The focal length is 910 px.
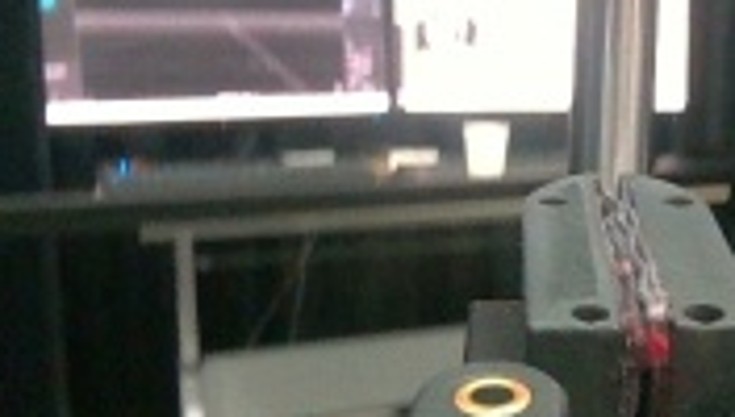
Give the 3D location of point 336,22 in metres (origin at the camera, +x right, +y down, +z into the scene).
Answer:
(-0.049, -0.334, 1.673)

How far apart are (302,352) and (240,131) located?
0.425 m

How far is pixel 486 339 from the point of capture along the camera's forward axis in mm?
90

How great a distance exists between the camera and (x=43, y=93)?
60.21 inches

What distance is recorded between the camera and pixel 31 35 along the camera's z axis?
150.8 centimetres

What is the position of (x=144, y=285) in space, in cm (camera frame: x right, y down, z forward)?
(-48.6, 17.4, 213.9)

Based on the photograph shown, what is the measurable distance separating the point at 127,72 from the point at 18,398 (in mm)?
599

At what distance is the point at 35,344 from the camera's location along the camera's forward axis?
5.317 feet

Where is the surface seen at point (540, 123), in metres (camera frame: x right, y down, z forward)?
(0.359, -0.176, 1.836)

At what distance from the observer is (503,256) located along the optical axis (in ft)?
7.254

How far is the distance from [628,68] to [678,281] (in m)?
0.105

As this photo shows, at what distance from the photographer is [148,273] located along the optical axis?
2.136m

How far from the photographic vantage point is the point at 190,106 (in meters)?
1.619

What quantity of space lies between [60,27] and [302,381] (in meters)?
0.742

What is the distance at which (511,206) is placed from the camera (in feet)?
4.022

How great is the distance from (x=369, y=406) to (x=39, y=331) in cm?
59.3

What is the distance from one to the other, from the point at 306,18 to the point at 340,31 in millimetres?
63

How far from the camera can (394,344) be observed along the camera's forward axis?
1.760 metres
